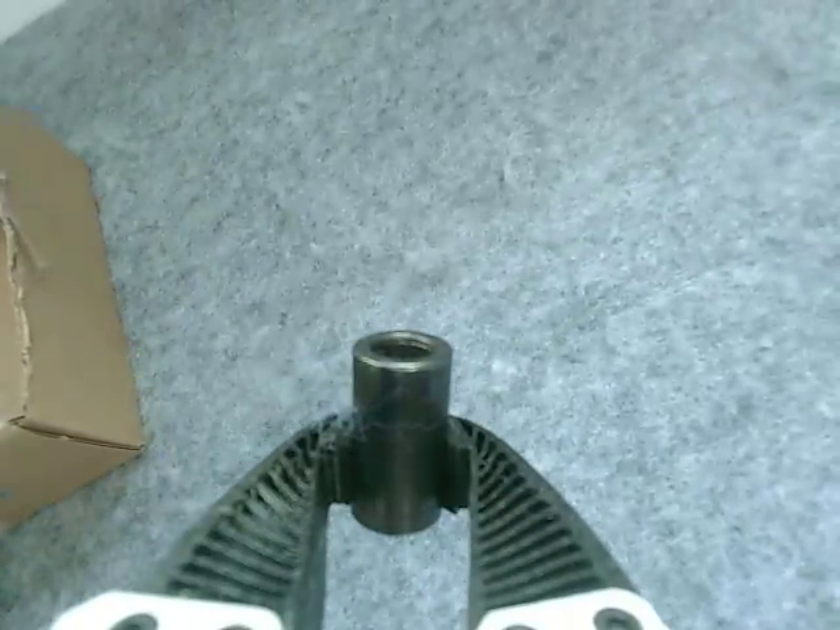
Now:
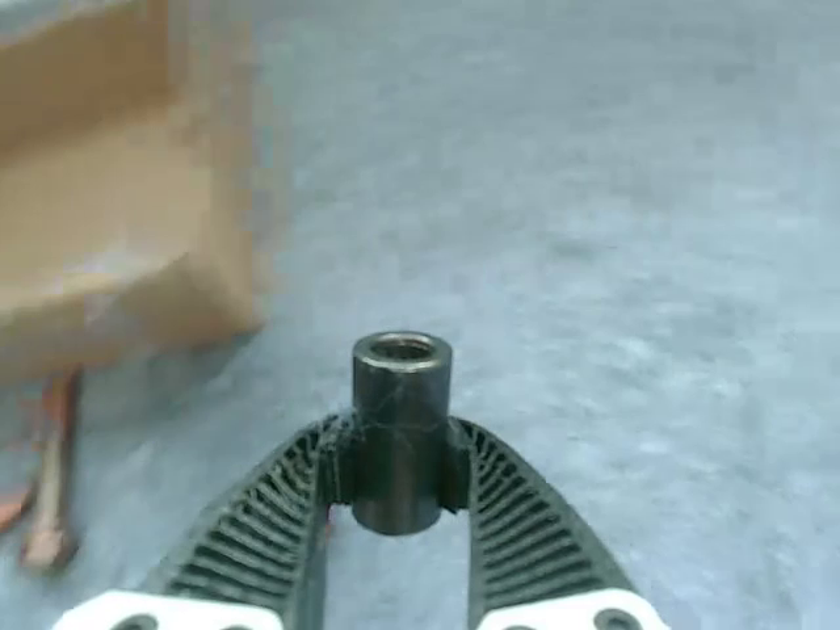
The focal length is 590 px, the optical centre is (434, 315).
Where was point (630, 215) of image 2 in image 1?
[469, 221]
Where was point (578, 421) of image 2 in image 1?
hidden
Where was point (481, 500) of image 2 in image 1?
on the gripper
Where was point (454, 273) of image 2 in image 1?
[316, 331]
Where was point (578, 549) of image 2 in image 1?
on the gripper
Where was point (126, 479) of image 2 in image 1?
out of view
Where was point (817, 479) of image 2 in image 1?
[704, 445]
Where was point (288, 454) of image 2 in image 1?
on the gripper
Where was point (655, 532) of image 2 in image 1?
hidden
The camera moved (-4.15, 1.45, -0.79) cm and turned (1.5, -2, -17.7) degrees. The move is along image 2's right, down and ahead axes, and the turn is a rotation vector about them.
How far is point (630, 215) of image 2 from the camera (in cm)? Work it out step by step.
Match in image 1: (469, 221)
Lens distortion: small
With the camera's turn undone = (469, 221) rotated by (-1.5, 2, 17.7) degrees = (514, 254)
Disparity in x = 514 - 630 = -116 px
Pixels from centre = 514 - 434 = 80 px
Depth = (focal length · move right - pixels from centre · move ahead) / disparity = (590 · (-4.15) - 80 · (-0.79)) / (-116) = (-2448.5 - (-63.2)) / (-116) = -2385.3 / (-116) = 20.6 cm
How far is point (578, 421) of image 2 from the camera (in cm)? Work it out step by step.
Match in image 1: hidden, so can't triangulate
Depth ≈ 18.1 cm
